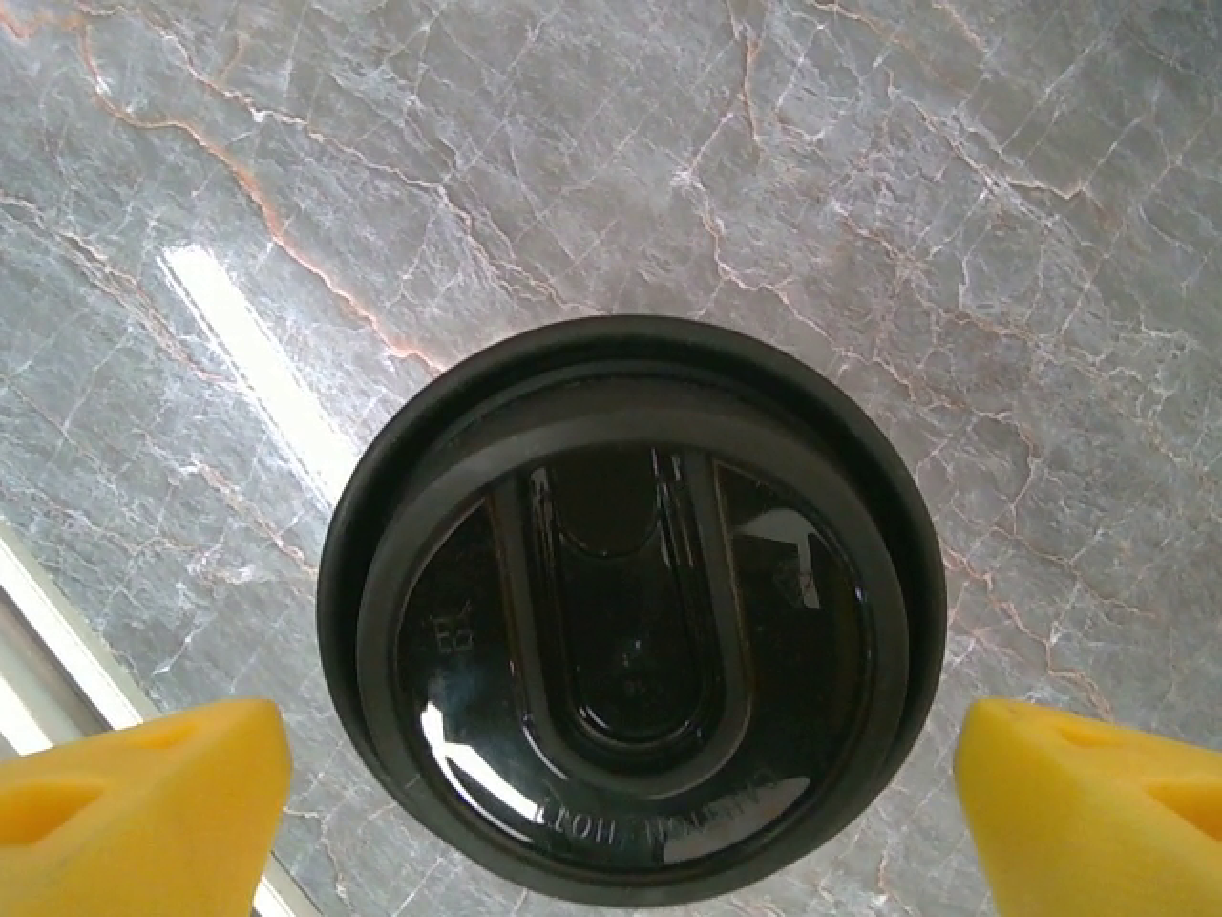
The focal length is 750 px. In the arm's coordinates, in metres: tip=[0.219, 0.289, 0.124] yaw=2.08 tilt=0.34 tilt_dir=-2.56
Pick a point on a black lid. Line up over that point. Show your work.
Black lid: pixel (587, 612)
Spot straight below the gripper: (631, 538)
Offset right in the image ≈ -0.005 m
Offset up in the image ≈ 0.013 m (measured in the arm's xy plane; from this camera angle, the point appears below the landing spot)
Image right, in the arm's axes = (cos(yaw), sin(yaw)) = (cos(2.08), sin(2.08)) = (-0.487, 0.873)
Image up, in the arm's axes = (-sin(yaw), cos(yaw)) = (-0.873, -0.487)
Move = offset right × image right + offset up × image up = -0.005 × (-0.487, 0.873) + 0.013 × (-0.873, -0.487) = (-0.009, -0.011) m
New position = tip + move = (0.219, 0.289) + (-0.009, -0.011) = (0.210, 0.278) m
Distance to move = √((-0.009)² + (-0.011)²) = 0.014 m
Lined up already (within 0.02 m)? 0.014 < 0.02, so yes
